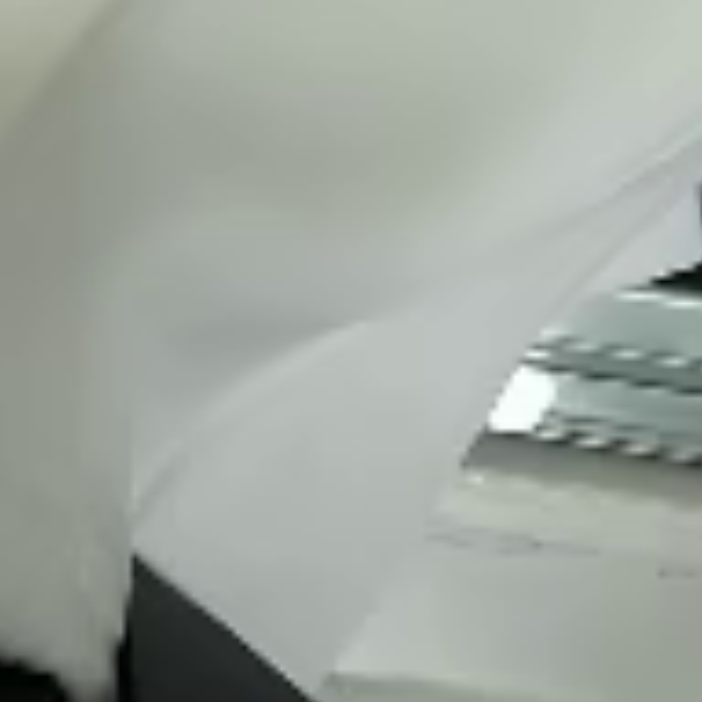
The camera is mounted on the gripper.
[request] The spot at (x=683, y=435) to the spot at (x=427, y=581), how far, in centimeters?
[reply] The distance is about 6.5cm.
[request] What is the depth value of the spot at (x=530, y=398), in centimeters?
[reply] Approximately 36.6cm.
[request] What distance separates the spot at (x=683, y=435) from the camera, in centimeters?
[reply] Roughly 37.0cm from the viewpoint.
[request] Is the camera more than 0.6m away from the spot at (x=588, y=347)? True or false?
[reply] False.
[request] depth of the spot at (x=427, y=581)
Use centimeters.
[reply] 38.7cm, roughly.
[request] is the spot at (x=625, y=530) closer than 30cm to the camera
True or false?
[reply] False.
